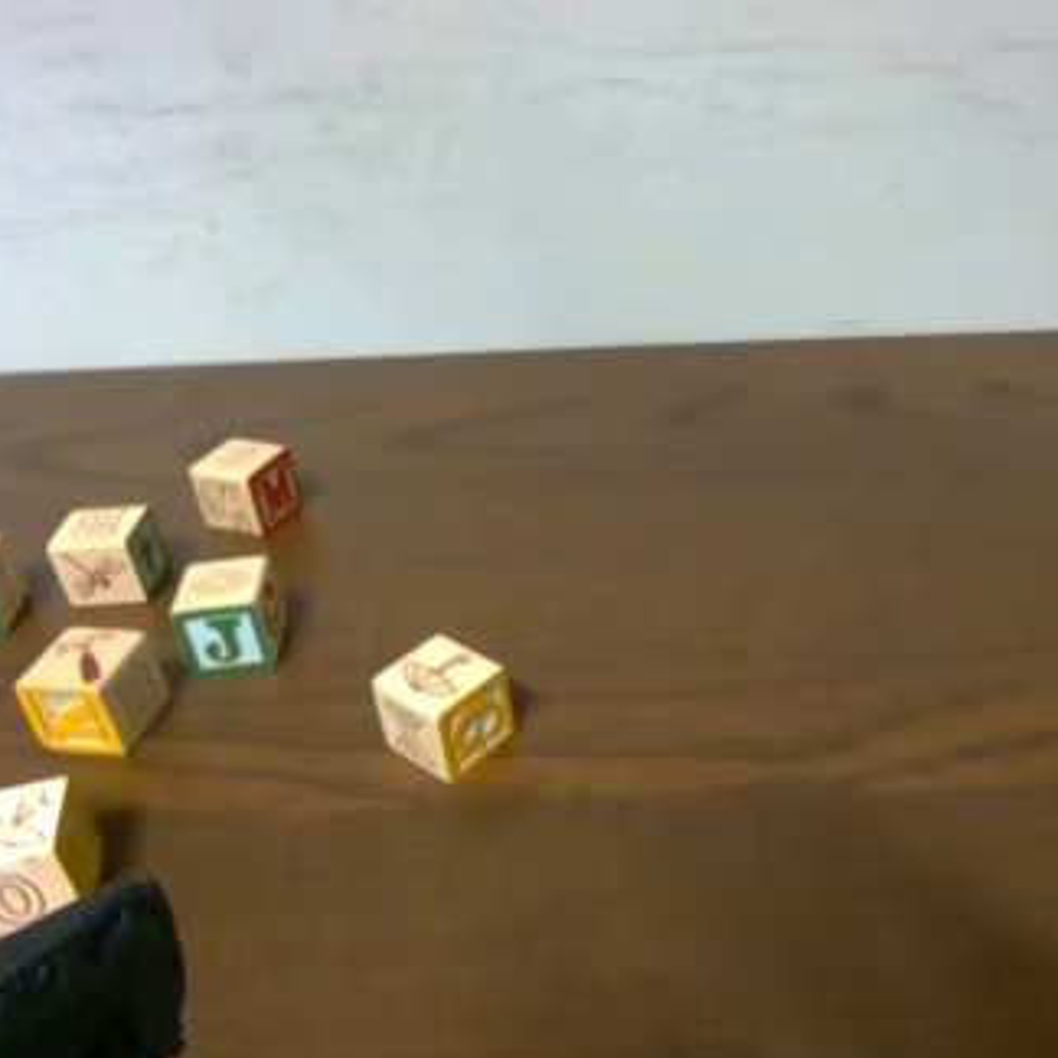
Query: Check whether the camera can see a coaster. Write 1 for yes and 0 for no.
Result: 0
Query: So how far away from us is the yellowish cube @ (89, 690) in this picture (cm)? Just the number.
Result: 33.6
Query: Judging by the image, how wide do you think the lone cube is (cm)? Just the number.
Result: 4.4
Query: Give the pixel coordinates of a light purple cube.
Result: Not in the image.
